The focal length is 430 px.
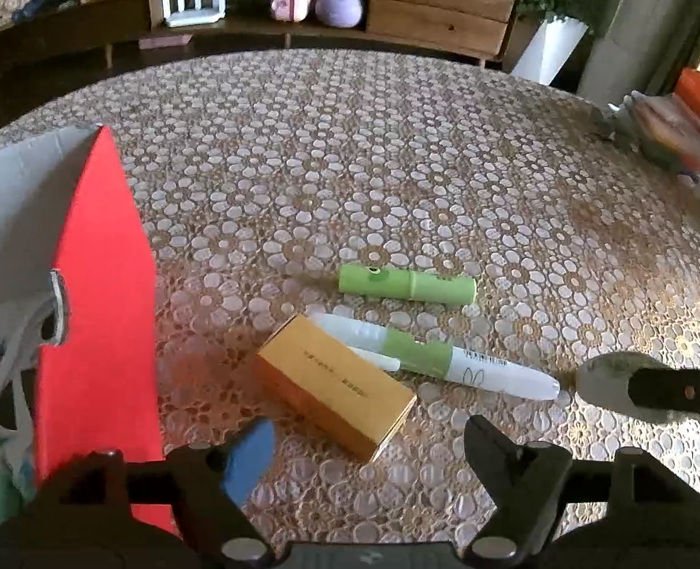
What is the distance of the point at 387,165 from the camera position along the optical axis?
33.3 centimetres

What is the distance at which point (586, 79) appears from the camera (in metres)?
1.411

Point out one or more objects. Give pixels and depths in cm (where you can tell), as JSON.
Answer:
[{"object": "green band", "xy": [434, 363]}, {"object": "yellow rectangular cardboard box", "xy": [333, 389], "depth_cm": 18.1}, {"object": "flower-patterned desk", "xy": [432, 181], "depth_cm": 32.7}]

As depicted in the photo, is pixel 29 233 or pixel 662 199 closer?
pixel 29 233

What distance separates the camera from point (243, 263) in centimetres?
26.0

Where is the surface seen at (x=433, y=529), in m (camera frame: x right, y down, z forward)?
(0.038, 0.113, 0.172)

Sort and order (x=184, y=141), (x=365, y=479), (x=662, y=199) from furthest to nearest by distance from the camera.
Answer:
(x=662, y=199)
(x=184, y=141)
(x=365, y=479)

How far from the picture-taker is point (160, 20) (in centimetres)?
136.5

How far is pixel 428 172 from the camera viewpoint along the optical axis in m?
0.333

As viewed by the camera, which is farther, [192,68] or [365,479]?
[192,68]

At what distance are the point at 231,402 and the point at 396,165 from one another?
0.736 ft

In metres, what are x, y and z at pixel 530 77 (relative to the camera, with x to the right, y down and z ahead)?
(0.700, -0.838, 1.446)

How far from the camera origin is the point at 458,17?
1.277 meters

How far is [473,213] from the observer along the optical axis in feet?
1.010

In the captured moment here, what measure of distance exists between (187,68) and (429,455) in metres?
0.477

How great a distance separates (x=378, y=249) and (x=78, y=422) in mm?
208

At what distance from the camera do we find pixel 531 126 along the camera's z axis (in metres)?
0.411

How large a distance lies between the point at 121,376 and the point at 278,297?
109 mm
